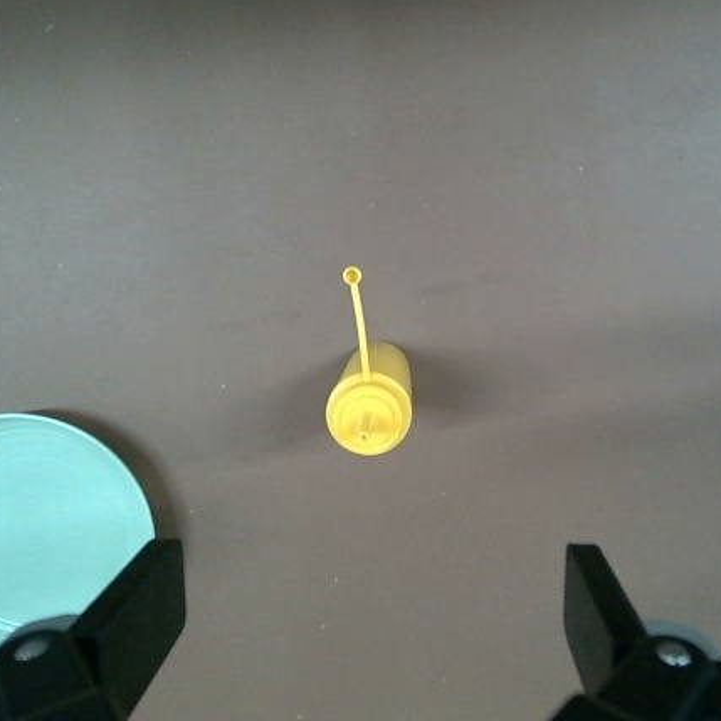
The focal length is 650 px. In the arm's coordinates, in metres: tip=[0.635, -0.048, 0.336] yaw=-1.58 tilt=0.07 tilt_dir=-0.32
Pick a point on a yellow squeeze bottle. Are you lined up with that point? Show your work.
Yellow squeeze bottle: at (368, 410)
Spot straight below the gripper: (392, 413)
Offset right in the image ≈ -0.013 m
Offset up in the image ≈ 0.001 m
Image right, in the arm's axes = (cos(yaw), sin(yaw)) = (cos(-1.58), sin(-1.58)) = (-0.009, -1.000)
Image up, in the arm's axes = (-sin(yaw), cos(yaw)) = (1.000, -0.009)
Move = offset right × image right + offset up × image up = -0.013 × (-0.009, -1.000) + 0.001 × (1.000, -0.009) = (0.001, 0.013) m
New position = tip + move = (0.635, -0.048) + (0.001, 0.013) = (0.636, -0.035) m
Length of the move = √(0.001² + 0.013²) = 0.013 m
Lined up (within 0.02 m)? 0.013 < 0.02, so yes
